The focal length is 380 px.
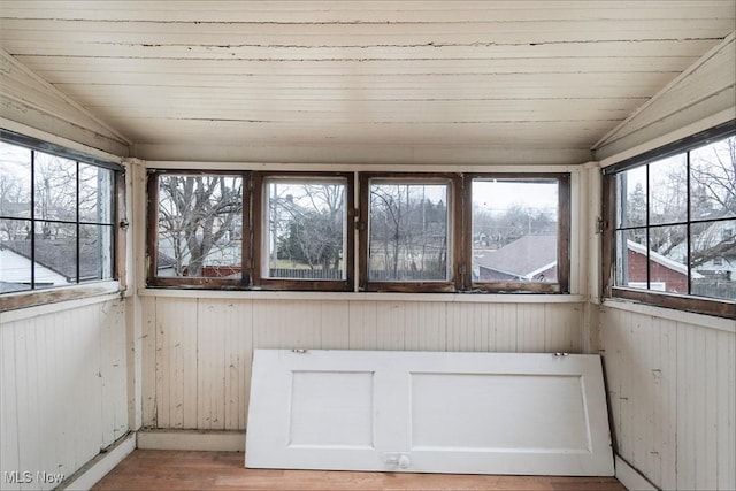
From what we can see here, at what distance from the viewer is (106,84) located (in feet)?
5.67

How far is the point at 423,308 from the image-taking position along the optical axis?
225 centimetres

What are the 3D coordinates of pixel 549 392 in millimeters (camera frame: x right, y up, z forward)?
(1011, -821, 2113)

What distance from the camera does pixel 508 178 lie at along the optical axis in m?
2.25

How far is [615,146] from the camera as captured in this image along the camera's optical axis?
2084mm

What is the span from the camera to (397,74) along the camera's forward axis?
162 centimetres

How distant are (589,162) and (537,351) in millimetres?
1141

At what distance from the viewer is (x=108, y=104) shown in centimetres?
188

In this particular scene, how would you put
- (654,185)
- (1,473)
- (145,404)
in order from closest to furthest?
1. (1,473)
2. (654,185)
3. (145,404)

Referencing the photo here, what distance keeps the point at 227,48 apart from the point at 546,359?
222 cm

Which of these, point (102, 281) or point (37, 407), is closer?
point (37, 407)

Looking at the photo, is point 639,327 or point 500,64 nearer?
point 500,64

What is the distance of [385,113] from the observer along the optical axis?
1923 millimetres

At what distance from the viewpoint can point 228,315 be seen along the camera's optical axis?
2271mm

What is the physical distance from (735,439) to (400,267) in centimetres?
157

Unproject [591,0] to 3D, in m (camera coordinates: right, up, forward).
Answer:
(0.75, 0.82, 1.28)

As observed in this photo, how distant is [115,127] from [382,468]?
7.76 ft

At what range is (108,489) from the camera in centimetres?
190

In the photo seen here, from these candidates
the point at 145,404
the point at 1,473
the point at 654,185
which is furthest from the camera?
the point at 145,404

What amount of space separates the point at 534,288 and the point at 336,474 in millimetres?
1518

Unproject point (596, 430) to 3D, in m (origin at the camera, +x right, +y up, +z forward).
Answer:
(1.23, -1.00, 2.04)

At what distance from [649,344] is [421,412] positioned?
1.18m
